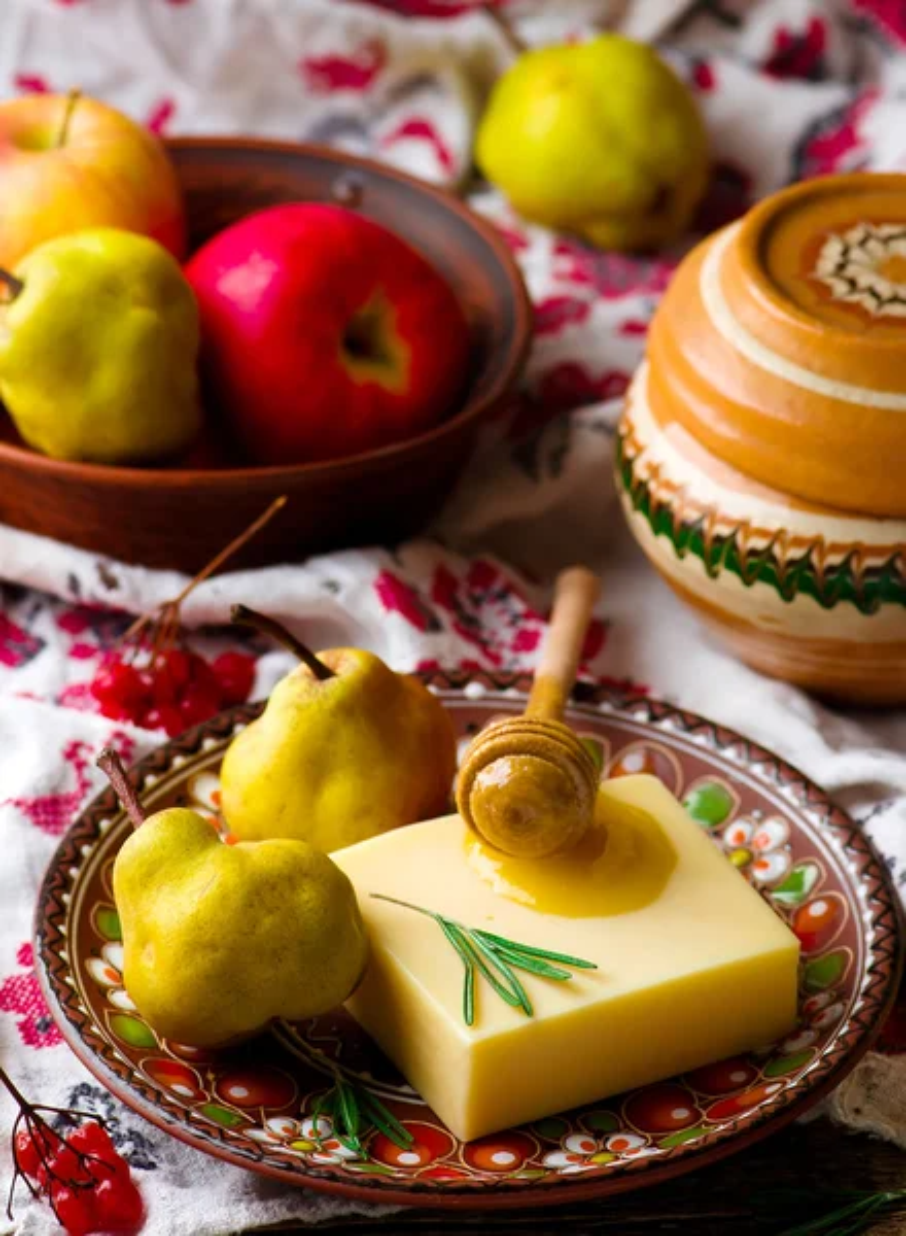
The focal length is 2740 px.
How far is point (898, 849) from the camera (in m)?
0.76
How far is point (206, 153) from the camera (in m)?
0.99
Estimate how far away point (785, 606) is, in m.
0.80
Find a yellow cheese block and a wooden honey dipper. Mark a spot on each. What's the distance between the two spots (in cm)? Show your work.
Yellow cheese block: at (577, 909), depth ~ 67.7 cm
Wooden honey dipper: at (538, 748), depth ~ 68.7 cm
Offset in the image plane ~ 4.0 cm
Depth offset = 68.7 - 67.7 = 1.0 cm
Distance = sqrt(offset in the image plane**2 + depth offset**2) = sqrt(4.0**2 + 1.0**2) = 4.1 cm
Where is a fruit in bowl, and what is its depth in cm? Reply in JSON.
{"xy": [326, 334], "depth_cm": 85.8}
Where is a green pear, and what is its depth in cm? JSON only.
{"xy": [229, 928], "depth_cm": 64.4}
